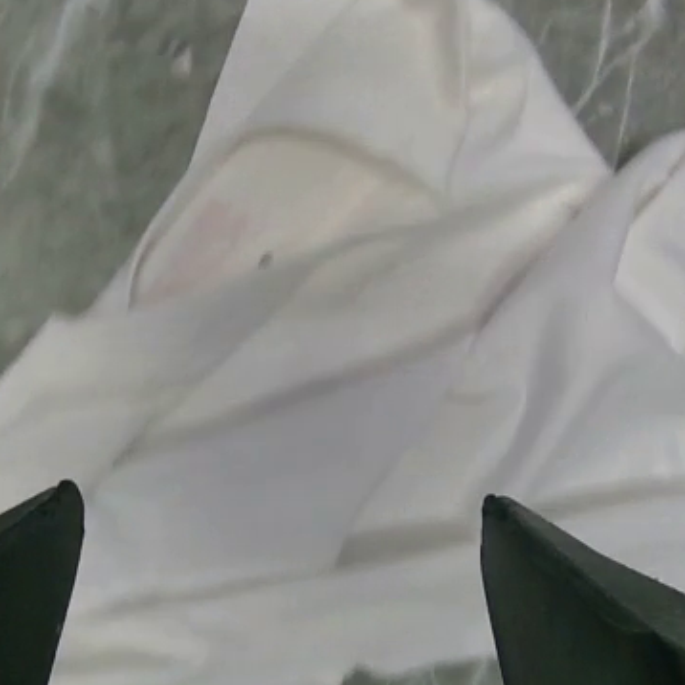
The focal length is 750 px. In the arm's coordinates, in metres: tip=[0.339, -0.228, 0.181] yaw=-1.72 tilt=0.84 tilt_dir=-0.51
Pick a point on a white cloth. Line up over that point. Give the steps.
White cloth: pixel (479, 314)
Going straight down, the gripper lands at: (145, 421)
Offset right in the image ≈ 0.154 m
Offset up in the image ≈ 0.046 m
Image right, in the arm's axes = (cos(yaw), sin(yaw)) = (cos(-1.72), sin(-1.72)) = (-0.149, -0.989)
Image up, in the arm's axes = (-sin(yaw), cos(yaw)) = (0.989, -0.149)
Move = offset right · image right + offset up · image up = 0.154 · (-0.149, -0.989) + 0.046 · (0.989, -0.149) = (0.023, -0.159) m
Target = tip + move = (0.339, -0.228) + (0.023, -0.159) = (0.362, -0.387) m
Distance to move = √(0.023² + (-0.159)²) = 0.161 m
Lined up before moving (within 0.02 m)? 0.161 ≥ 0.02, so no
